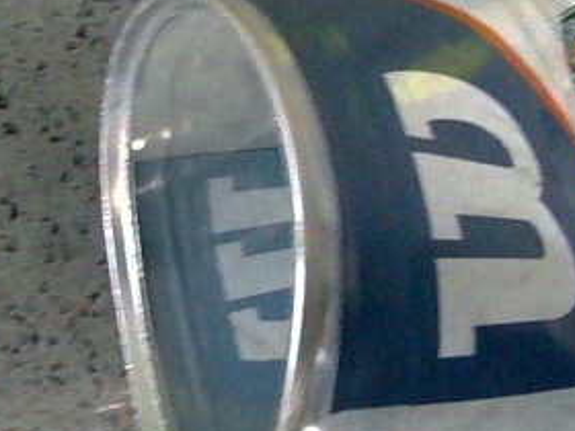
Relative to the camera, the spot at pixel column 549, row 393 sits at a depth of 11 centimetres.
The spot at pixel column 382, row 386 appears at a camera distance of 10 centimetres.
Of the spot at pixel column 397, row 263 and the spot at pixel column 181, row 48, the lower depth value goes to the spot at pixel column 397, row 263.
